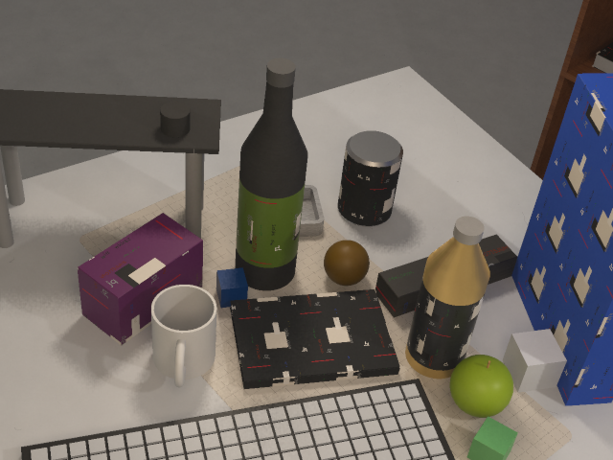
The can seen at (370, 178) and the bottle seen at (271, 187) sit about 20 centimetres from each other.
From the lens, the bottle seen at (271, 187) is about 106 centimetres away.
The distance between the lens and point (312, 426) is 102 centimetres.
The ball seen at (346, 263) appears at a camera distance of 116 centimetres.
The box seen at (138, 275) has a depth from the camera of 107 centimetres.
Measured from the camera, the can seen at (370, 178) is 122 centimetres away.
